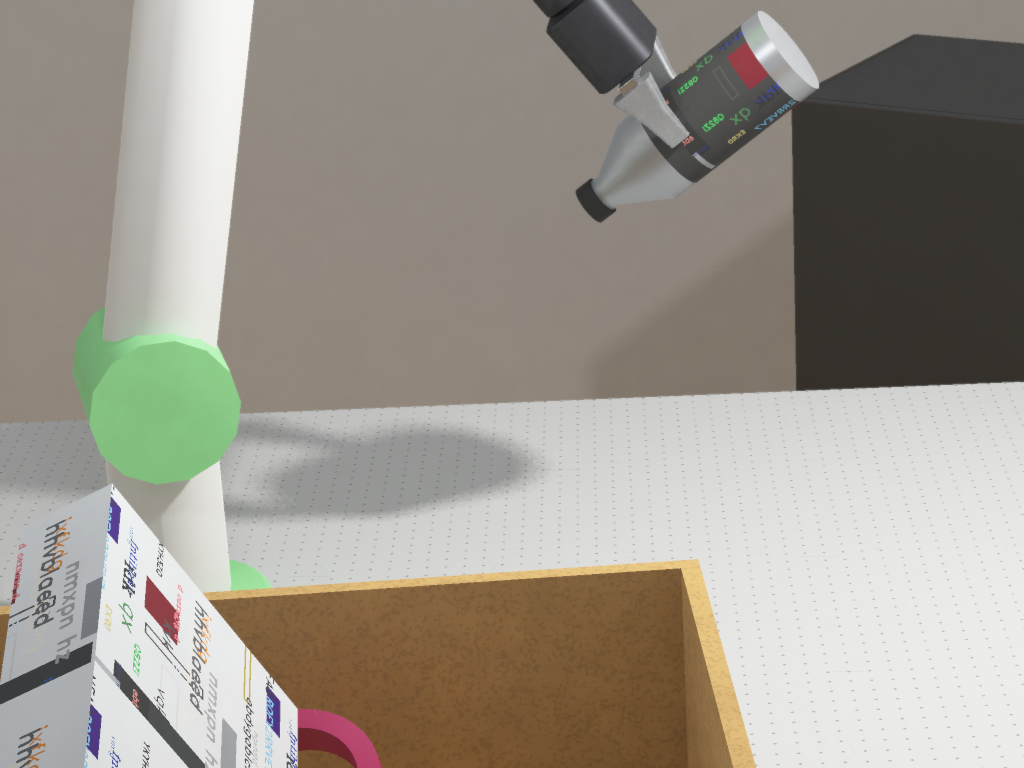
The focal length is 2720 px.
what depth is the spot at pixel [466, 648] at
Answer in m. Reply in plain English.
Maybe 1.63 m.
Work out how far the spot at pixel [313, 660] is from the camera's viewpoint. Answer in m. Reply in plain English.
Roughly 1.63 m.
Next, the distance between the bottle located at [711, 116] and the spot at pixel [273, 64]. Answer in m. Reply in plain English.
About 2.27 m apart.
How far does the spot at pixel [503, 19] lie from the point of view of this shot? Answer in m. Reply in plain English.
I'd say 4.14 m.
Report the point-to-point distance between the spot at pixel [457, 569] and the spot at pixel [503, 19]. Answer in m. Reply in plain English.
Around 2.20 m.
